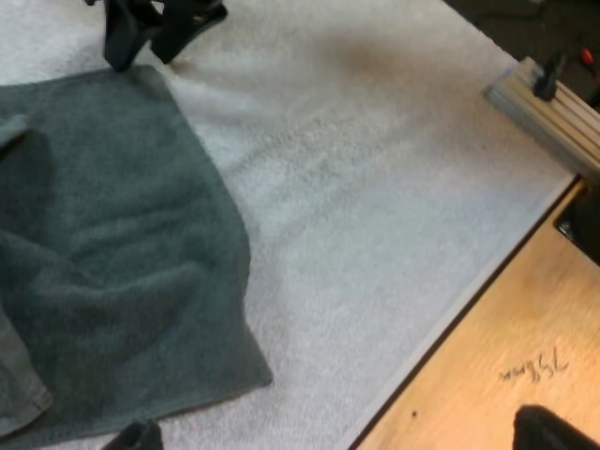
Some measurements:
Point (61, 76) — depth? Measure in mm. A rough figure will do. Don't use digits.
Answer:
Four hundred thirty-four millimetres
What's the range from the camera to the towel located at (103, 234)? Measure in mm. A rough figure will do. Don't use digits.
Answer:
Three hundred eighty-two millimetres
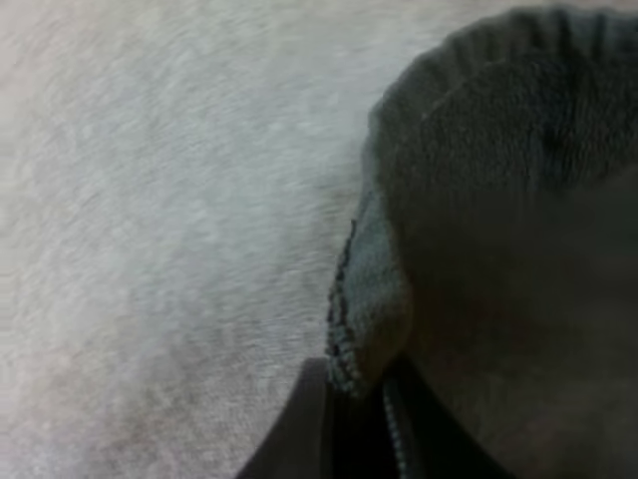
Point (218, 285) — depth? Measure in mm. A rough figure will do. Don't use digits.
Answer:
Two hundred fifty-six millimetres
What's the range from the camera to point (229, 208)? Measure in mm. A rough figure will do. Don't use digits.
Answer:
Two hundred sixty-five millimetres
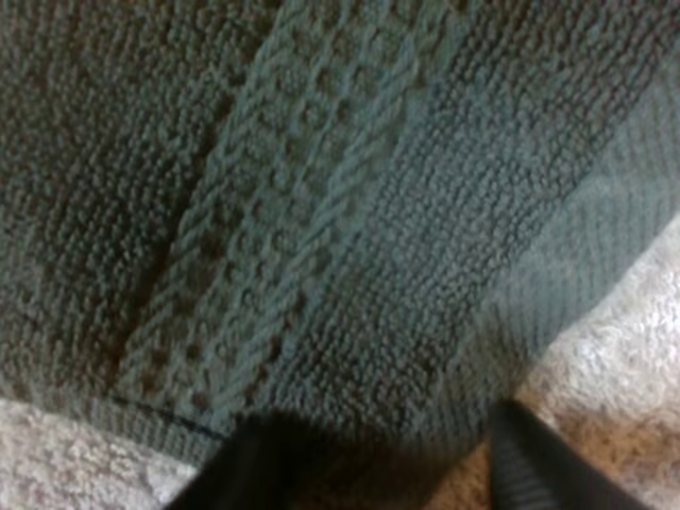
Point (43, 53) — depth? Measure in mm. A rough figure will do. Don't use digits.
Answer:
Ninety-five millimetres
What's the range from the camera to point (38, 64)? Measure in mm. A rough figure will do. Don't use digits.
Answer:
Ninety-five millimetres
